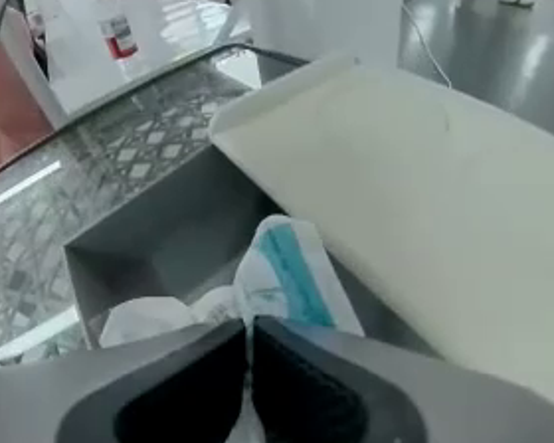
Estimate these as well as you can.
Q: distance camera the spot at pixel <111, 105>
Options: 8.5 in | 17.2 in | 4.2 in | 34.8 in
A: 17.2 in
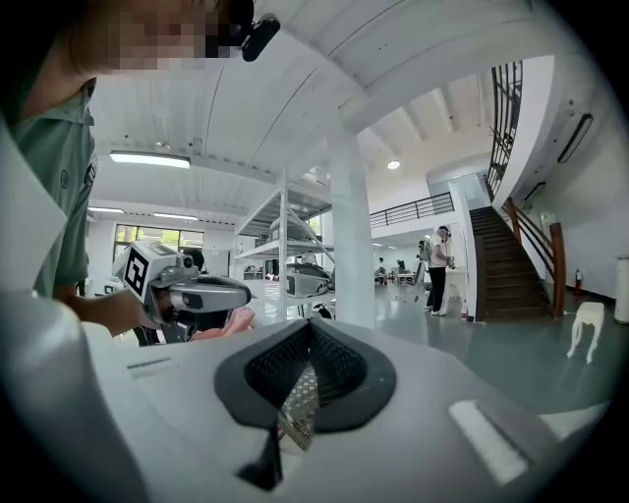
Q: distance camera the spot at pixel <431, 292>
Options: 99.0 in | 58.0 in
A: 99.0 in
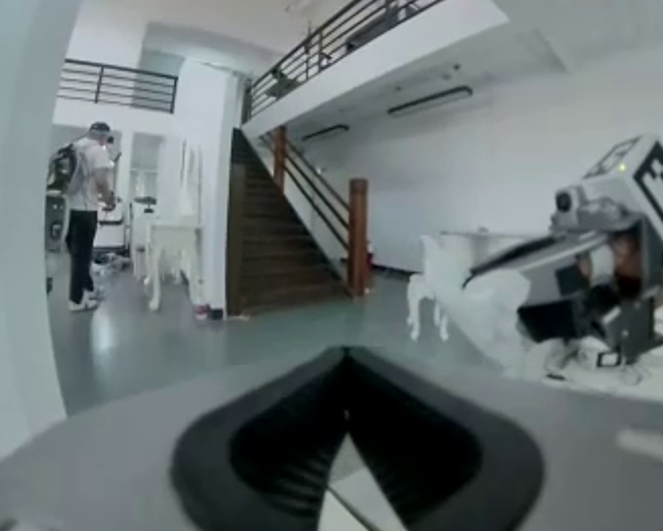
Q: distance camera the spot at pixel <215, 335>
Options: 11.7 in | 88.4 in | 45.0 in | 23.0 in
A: 88.4 in
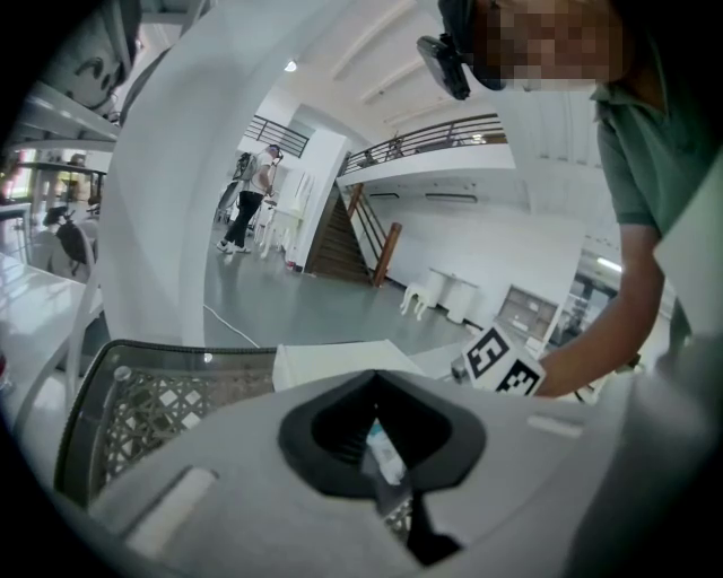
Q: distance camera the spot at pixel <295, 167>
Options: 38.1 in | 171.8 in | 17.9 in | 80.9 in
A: 171.8 in
